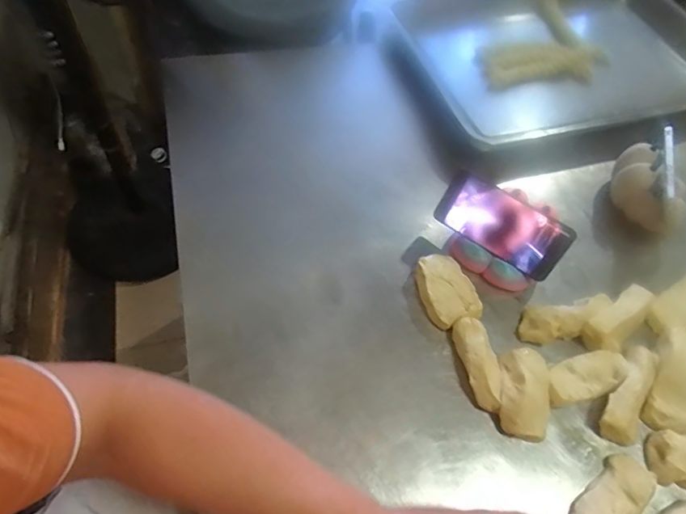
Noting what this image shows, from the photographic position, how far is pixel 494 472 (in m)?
0.48

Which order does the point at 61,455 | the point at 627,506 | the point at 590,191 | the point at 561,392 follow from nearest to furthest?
the point at 61,455, the point at 627,506, the point at 561,392, the point at 590,191

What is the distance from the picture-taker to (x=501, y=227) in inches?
23.21

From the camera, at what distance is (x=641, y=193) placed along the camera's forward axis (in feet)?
2.19

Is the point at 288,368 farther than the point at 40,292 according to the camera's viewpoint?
No

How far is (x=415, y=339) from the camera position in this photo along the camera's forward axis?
0.56 metres

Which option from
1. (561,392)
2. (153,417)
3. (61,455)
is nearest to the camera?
(61,455)

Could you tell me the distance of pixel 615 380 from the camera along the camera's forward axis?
20.84 inches

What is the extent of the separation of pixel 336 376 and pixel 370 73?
0.51 m

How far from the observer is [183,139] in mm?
744

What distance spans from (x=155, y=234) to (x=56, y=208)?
0.32 meters

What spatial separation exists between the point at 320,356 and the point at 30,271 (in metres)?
1.18

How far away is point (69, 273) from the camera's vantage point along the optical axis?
54.42 inches

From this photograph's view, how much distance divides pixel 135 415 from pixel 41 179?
1342mm

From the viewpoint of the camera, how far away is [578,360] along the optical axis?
54.3 cm

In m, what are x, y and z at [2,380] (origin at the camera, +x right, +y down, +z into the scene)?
(-0.218, 0.079, 0.293)

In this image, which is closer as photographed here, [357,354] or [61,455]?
[61,455]

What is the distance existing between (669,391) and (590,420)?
95mm

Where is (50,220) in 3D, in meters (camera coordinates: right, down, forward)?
(-0.907, -0.114, 1.424)

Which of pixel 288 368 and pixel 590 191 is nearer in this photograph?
pixel 288 368

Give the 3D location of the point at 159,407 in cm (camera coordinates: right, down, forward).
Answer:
(-14.7, 12.1, 37.0)

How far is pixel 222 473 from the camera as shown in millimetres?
376

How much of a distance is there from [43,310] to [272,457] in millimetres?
1257
